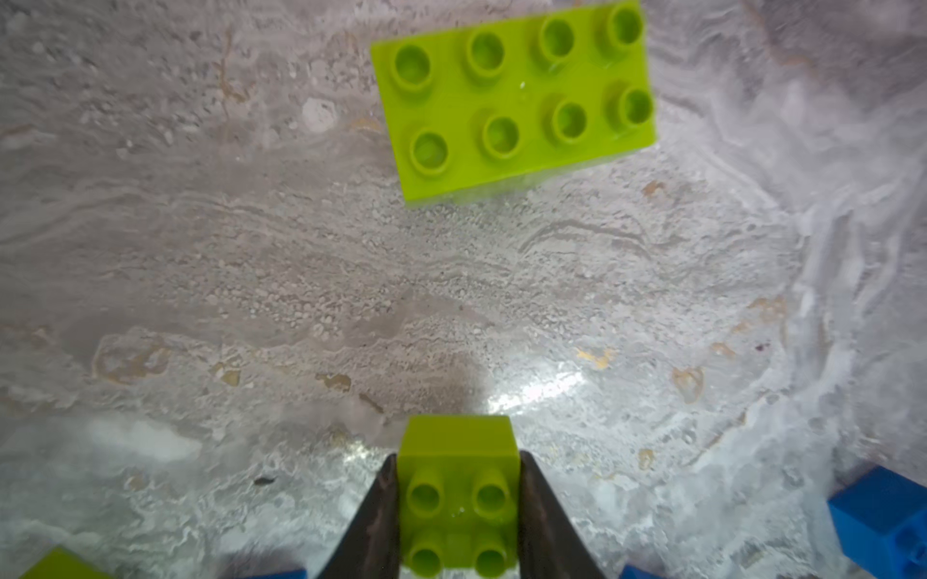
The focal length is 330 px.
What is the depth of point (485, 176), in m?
0.07
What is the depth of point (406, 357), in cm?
11.7
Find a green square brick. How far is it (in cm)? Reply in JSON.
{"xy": [516, 99], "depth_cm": 7.4}
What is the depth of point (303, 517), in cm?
11.7
